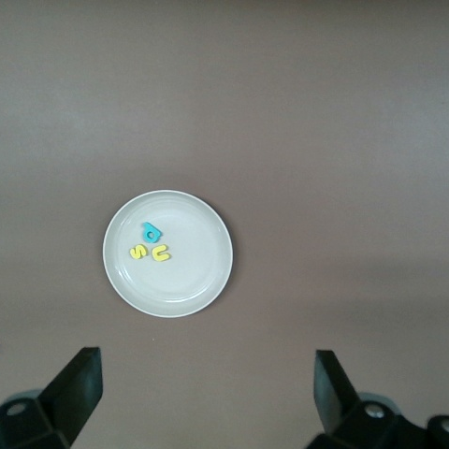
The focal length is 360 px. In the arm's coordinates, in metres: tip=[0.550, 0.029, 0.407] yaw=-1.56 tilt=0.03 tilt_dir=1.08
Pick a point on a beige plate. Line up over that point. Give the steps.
Beige plate: pixel (196, 271)
Going straight down, the gripper lands at: (231, 237)
Gap right in the picture ≈ -0.056 m
Gap up in the picture ≈ -0.053 m
Picture right, in the arm's axes = (cos(yaw), sin(yaw)) = (cos(-1.56), sin(-1.56)) = (0.011, -1.000)
Picture up, in the arm's axes = (-sin(yaw), cos(yaw)) = (1.000, 0.011)
Move = gap right × picture right + gap up × picture up = -0.056 × (0.011, -1.000) + (-0.053) × (1.000, 0.011) = (-0.054, 0.055) m
New position = tip + move = (0.550, 0.029) + (-0.054, 0.055) = (0.496, 0.084) m
Distance to move = √((-0.054)² + 0.055²) = 0.077 m
Already lined up (within 0.02 m)? 0.077 ≥ 0.02, so no
